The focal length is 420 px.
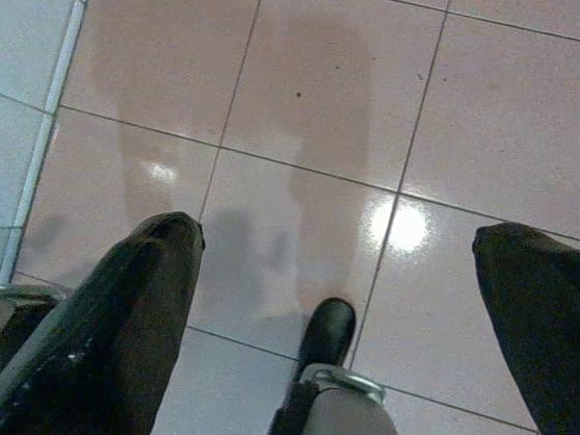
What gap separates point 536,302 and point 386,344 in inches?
22.87

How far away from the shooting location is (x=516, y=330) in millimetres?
84

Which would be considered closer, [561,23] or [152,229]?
[152,229]

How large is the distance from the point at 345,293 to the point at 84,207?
1.404 ft

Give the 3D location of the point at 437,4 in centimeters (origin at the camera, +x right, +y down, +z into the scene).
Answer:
(21.9, -31.7, 61.5)

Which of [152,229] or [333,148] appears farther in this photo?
[333,148]

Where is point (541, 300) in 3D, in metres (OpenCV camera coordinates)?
(0.046, 0.015, 0.075)

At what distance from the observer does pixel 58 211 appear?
2.188ft

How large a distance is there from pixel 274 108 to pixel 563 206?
1.483 ft

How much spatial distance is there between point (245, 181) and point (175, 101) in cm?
16.8

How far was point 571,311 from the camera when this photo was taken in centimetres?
6.7

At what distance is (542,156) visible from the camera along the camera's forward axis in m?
0.60

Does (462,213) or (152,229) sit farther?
(462,213)

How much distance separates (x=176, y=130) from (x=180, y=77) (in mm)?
83

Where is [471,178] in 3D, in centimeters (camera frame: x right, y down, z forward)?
(26.9, -5.8, 61.6)

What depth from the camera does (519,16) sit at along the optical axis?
604mm

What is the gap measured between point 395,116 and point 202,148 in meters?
0.30

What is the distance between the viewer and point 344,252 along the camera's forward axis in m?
0.63

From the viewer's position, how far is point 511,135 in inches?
23.97

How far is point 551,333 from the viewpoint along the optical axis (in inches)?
2.86

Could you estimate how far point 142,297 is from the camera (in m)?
0.07
